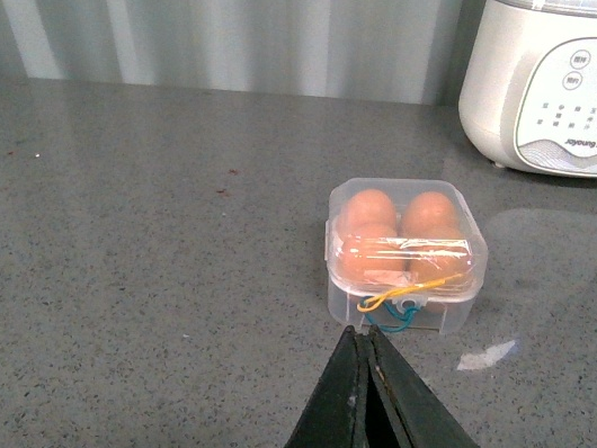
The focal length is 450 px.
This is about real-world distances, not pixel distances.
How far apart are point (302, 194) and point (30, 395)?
284 mm

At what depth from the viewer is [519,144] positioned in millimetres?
462

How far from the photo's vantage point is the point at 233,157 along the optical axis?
0.520 m

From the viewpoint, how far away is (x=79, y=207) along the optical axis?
16.32 inches

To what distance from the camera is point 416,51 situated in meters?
0.688

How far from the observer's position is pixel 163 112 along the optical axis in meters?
0.643

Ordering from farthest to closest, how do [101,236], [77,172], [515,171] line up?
1. [515,171]
2. [77,172]
3. [101,236]

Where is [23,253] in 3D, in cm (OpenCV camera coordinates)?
(-21.3, 2.3, 35.2)

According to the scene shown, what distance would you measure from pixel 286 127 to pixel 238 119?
0.071 metres

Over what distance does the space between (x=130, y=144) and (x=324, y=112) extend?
282 millimetres

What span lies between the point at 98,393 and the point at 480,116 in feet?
1.512

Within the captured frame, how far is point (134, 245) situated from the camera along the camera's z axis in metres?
0.366

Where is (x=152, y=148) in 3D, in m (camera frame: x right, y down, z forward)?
(-0.170, -0.088, 0.536)

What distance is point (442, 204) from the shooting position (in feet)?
1.038

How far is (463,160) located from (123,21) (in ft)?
1.782

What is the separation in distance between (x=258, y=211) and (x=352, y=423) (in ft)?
1.173

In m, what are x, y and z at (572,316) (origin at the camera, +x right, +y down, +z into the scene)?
(0.197, 0.066, 0.310)

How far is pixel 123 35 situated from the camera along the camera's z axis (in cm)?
71.5

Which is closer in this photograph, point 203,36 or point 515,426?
point 515,426

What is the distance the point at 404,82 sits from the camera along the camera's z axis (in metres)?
0.714

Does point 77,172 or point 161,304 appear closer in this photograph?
point 161,304

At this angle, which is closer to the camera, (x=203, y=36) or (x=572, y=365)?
(x=572, y=365)

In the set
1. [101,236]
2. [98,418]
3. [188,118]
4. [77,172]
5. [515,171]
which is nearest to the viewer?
[98,418]
